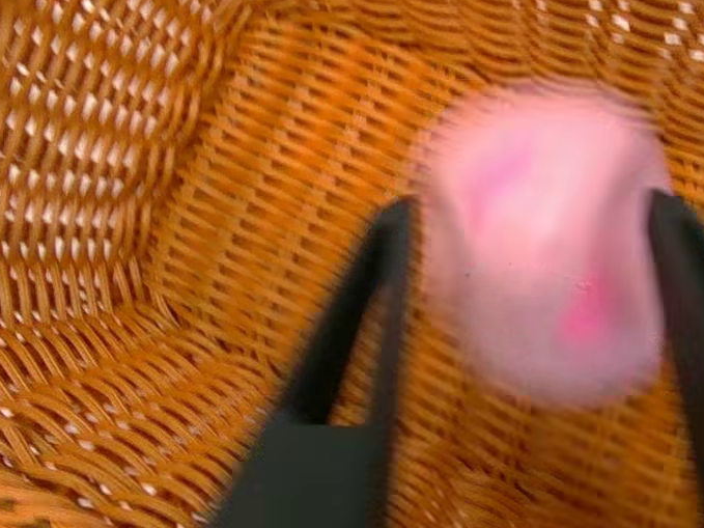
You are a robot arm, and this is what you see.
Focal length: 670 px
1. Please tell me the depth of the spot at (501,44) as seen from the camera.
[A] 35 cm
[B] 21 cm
[B]
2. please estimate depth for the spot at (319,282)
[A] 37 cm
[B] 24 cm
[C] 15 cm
[B]
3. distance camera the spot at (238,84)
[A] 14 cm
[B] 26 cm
[B]
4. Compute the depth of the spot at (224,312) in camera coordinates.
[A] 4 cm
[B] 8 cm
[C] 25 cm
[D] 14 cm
[C]
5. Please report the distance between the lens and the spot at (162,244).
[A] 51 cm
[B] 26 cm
[B]
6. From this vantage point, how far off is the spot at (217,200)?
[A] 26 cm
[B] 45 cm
[A]
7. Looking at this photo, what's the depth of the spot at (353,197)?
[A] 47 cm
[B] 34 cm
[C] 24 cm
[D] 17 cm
[C]
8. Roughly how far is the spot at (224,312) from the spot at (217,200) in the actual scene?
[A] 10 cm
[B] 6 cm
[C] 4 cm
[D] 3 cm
[C]
